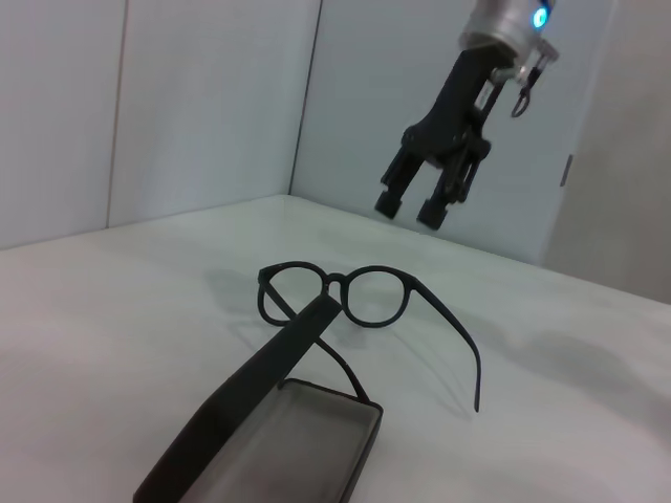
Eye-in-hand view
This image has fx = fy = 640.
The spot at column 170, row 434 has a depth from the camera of 0.36 m.
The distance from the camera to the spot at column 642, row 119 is 0.83 m.
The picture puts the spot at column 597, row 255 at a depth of 0.88 m.
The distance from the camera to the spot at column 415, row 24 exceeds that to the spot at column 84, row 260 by 0.31 m.
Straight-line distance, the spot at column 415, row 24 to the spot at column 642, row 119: 0.32 m.
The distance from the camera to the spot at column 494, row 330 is 0.61 m.
